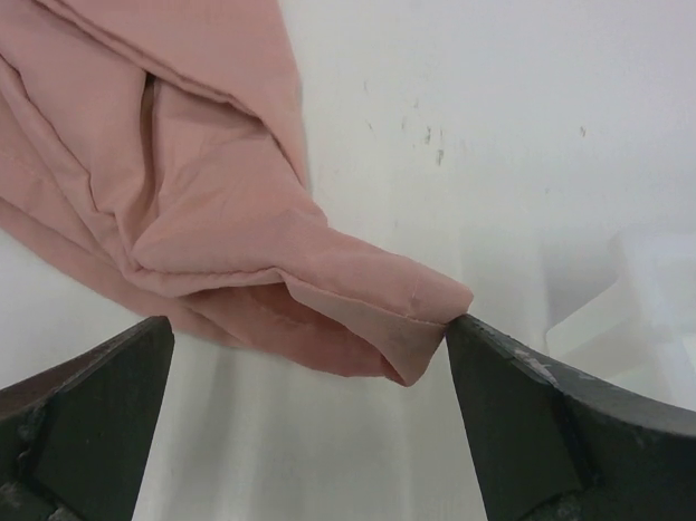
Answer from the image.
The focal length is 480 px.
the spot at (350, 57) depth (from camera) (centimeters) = 30
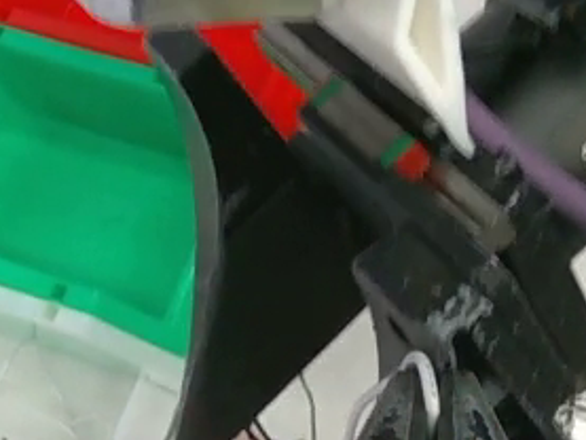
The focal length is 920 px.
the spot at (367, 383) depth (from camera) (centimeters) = 46
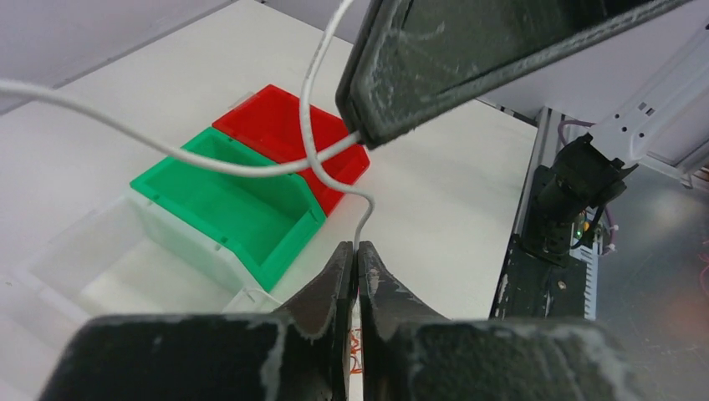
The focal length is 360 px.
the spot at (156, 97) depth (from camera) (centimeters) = 57
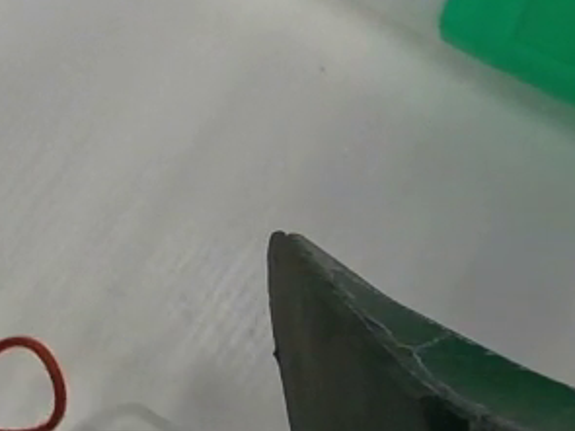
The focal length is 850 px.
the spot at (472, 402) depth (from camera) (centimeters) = 8
